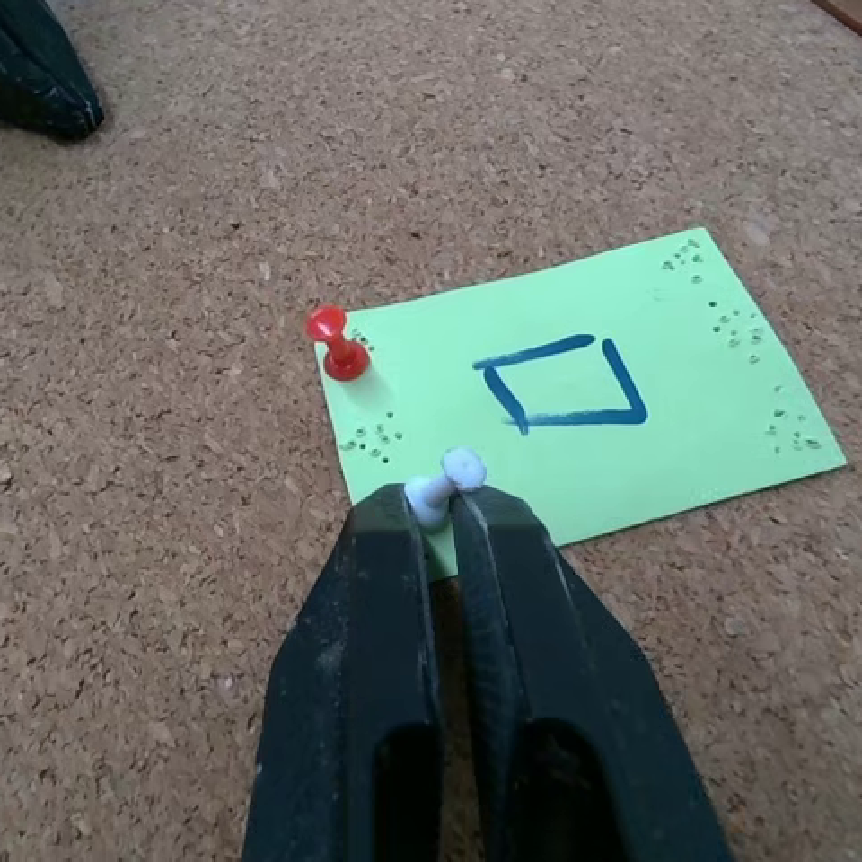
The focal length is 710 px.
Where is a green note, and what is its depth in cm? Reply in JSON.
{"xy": [625, 390], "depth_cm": 11.8}
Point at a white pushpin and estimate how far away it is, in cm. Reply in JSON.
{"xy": [466, 474], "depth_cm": 10.0}
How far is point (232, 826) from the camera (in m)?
0.089
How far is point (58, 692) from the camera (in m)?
0.099
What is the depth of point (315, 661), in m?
0.068
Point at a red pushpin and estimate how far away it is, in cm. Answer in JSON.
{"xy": [345, 360], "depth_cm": 12.0}
